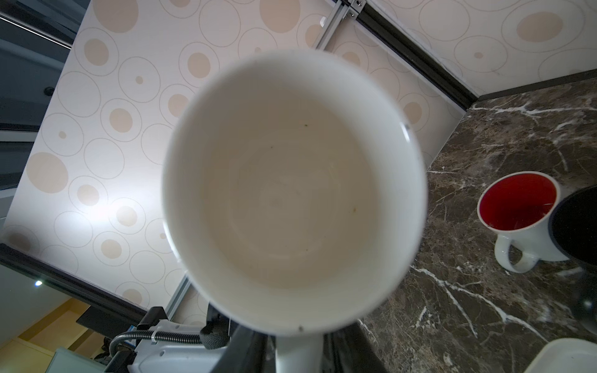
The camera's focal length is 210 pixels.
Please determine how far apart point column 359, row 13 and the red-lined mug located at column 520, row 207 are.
20.6 in
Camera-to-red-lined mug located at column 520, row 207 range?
12.1 in
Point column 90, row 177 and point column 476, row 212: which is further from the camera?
point column 90, row 177
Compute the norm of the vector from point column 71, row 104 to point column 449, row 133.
41.0 in
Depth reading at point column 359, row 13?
20.9 in
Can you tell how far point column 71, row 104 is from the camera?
21.3 in
